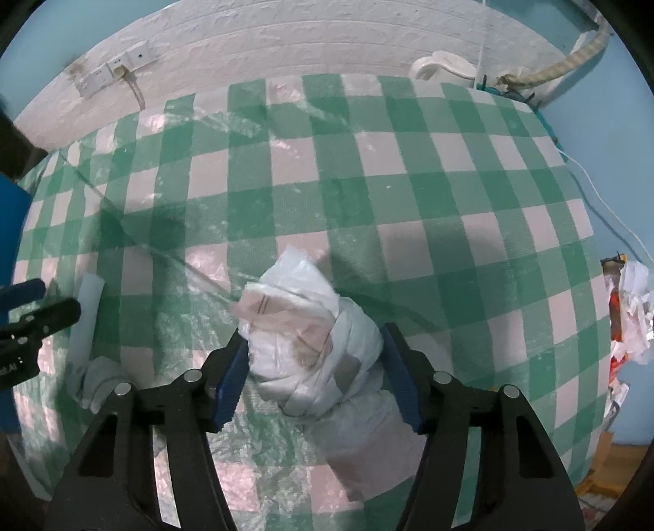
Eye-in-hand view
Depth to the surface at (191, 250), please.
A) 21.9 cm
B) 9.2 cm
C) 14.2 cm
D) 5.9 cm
C)
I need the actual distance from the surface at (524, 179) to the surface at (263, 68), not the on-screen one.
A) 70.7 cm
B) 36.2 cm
A)
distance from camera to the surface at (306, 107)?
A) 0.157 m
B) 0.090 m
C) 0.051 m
A)
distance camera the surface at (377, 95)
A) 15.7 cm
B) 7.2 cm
A)
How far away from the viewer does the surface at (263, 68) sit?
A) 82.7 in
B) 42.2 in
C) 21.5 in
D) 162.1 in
C)
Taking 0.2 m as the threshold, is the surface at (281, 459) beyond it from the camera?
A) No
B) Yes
A)
